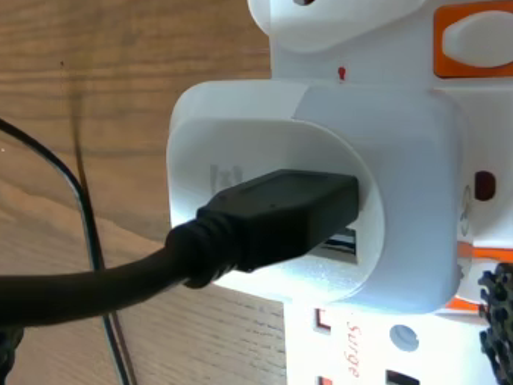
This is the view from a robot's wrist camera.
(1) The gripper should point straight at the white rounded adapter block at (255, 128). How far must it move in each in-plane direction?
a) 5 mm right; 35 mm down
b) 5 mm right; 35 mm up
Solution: b
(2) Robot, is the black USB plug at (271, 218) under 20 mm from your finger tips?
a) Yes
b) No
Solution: b
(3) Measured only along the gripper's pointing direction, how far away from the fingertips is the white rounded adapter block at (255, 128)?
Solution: 14 mm
